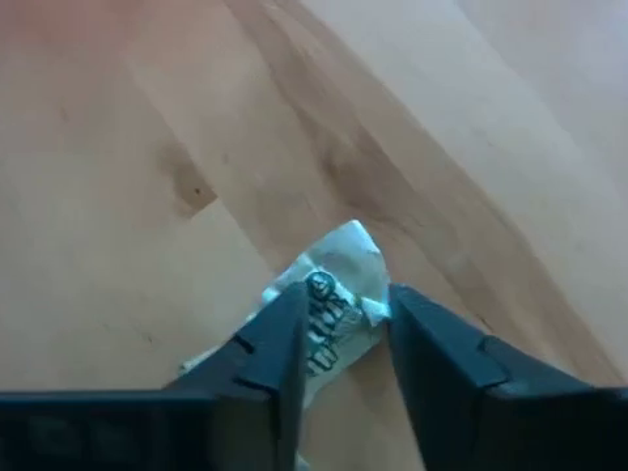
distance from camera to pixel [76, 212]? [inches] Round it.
Roughly 5 in.

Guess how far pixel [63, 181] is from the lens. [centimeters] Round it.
Maybe 12 cm.

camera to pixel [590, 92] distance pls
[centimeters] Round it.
About 11 cm from the camera.

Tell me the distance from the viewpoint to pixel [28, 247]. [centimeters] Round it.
Roughly 11 cm.

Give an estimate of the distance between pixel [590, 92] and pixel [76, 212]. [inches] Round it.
It's about 6 in.

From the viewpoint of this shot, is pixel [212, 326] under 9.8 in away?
Yes.

